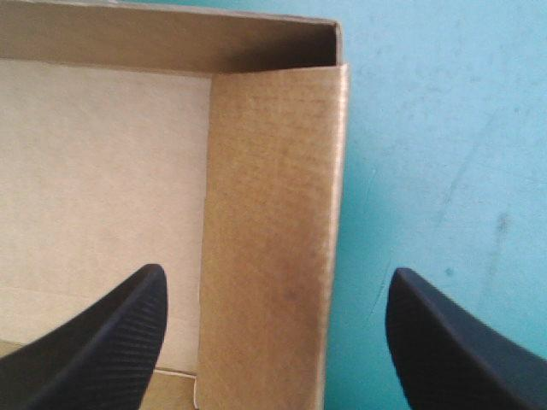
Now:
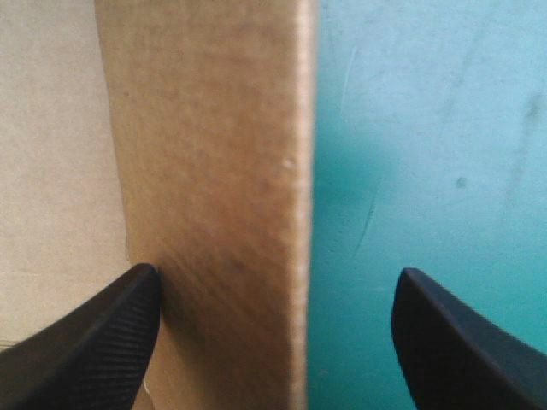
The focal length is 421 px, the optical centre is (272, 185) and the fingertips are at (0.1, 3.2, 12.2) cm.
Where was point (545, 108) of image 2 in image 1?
[512, 225]
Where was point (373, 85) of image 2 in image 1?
[386, 196]
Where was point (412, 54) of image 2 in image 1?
[414, 177]
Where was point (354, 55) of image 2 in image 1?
[373, 175]
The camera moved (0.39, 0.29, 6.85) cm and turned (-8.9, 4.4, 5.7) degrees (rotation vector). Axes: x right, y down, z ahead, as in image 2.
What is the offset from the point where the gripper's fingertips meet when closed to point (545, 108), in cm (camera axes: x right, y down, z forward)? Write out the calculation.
Match in image 1: (512, 225)
Lens distortion: small
Corrected for the turn = (512, 225) rotated by (8.9, -4.4, -5.7) degrees = (471, 138)
Parallax in x = 471 − 545 = -74 px
Pixels from centre = 471 − 272 = 199 px
Depth = (focal length × move right − pixels from centre × move ahead) / parallax = (421 × 0.39 − 199 × 6.85) / (-74) = (164.19 − 1363.15) / (-74) = -1198.96 / (-74) = 16.2 cm
Right of the camera = (x − centre x) × depth / focal length = (545 − 272) × 16.2 / 421 = 10.5 cm
Down from the camera = (y − centre y) × depth / focal length = (108 − 185) × 16.2 / 421 = -3.0 cm
Offset = (right, down, depth) − fingertips = (10.5, -3.0, 16.2) − (0.1, 3.2, 12.2) = (10.4, -6.2, 4.0) cm
Between the fingers? no
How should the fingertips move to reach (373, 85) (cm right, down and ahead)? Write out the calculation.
Match in image 1: (386, 196)
Lens distortion: small
Corrected for the turn = (386, 196) rotated by (8.9, -4.4, -5.7) degrees = (350, 121)
Parallax in y = 121 − 85 = 36 px
Pixels from centre = 121 − 185 = -64 px
Depth = (focal length × move down − pixels from centre × move ahead) / parallax = (421 × 0.29 − (-64) × 6.85) / 36 = (122.09 − (-438.4)) / 36 = 560.49 / 36 = 15.6 cm
Right of the camera = (x − centre x) × depth / focal length = (373 − 272) × 15.6 / 421 = 3.7 cm
Down from the camera = (y − centre y) × depth / focal length = (85 − 185) × 15.6 / 421 = -3.7 cm
Offset = (right, down, depth) − fingertips = (3.7, -3.7, 15.6) − (0.1, 3.2, 12.2) = (3.6, -6.9, 3.4) cm
Between the fingers? no
